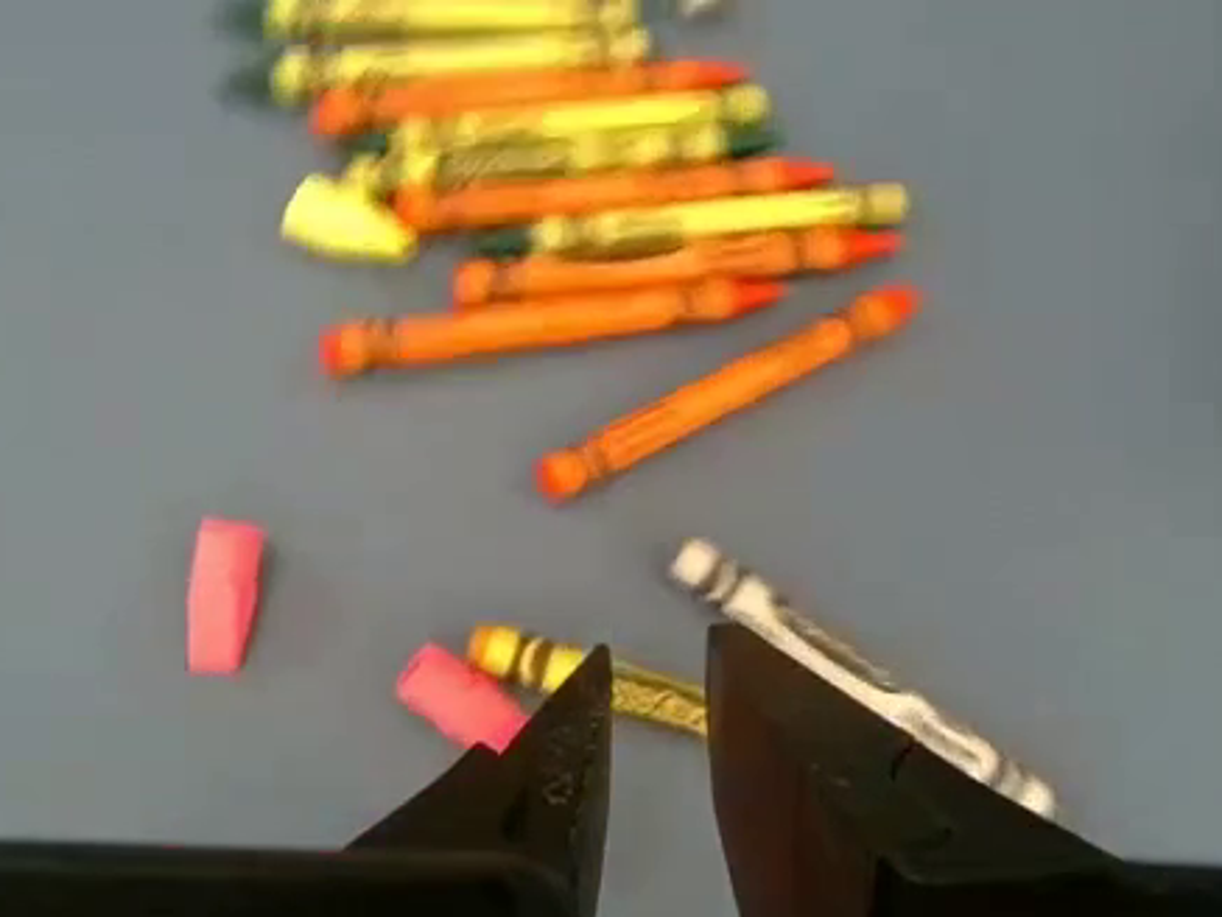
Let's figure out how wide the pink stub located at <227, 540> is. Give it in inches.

0.5 inches

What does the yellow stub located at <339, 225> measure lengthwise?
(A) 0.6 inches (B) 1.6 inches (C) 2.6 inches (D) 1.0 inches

(D) 1.0 inches

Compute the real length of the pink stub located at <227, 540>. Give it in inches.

1.1 inches

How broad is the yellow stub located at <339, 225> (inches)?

0.5 inches

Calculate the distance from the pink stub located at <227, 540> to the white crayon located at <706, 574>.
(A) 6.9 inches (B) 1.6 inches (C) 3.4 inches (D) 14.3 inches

(C) 3.4 inches

